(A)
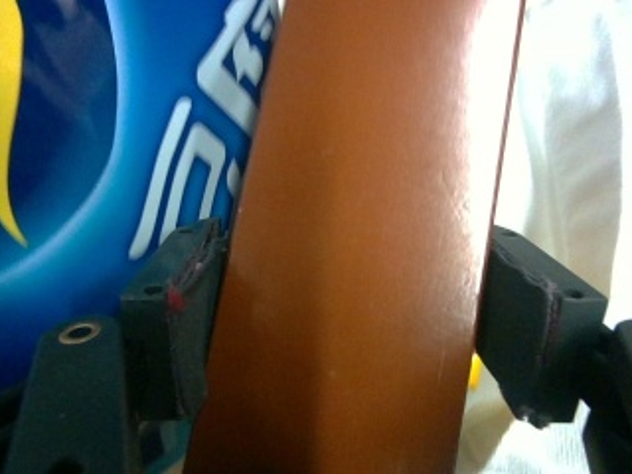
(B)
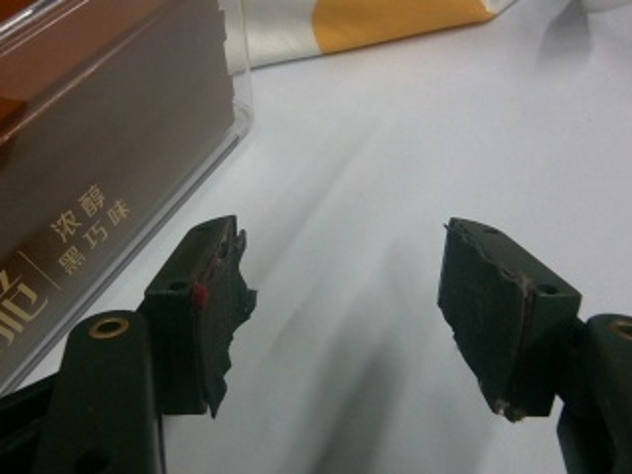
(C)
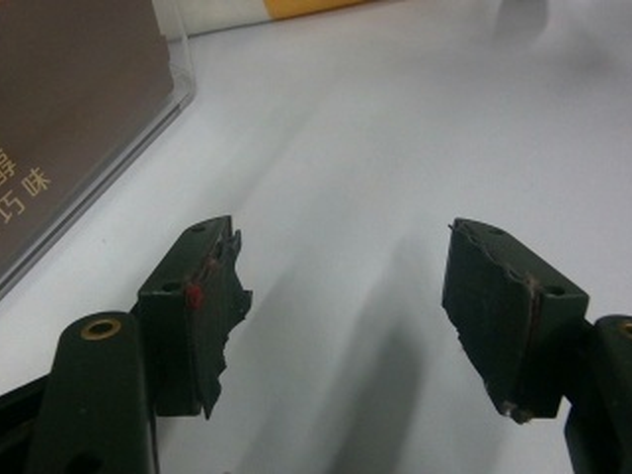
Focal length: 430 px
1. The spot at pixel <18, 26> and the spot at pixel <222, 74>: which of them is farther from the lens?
the spot at pixel <222, 74>
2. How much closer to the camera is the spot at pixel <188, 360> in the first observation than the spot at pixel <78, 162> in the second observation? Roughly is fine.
0.03 m
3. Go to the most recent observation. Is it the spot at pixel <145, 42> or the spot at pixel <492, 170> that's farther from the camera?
the spot at pixel <492, 170>
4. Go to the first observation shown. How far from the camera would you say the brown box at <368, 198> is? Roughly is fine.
0.08 m
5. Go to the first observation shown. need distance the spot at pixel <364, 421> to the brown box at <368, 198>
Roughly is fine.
0.04 m
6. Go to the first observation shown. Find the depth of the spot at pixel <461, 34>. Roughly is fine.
0.09 m
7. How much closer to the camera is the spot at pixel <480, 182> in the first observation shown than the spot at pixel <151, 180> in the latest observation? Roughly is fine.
0.05 m
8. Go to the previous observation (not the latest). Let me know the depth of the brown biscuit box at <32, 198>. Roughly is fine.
0.09 m
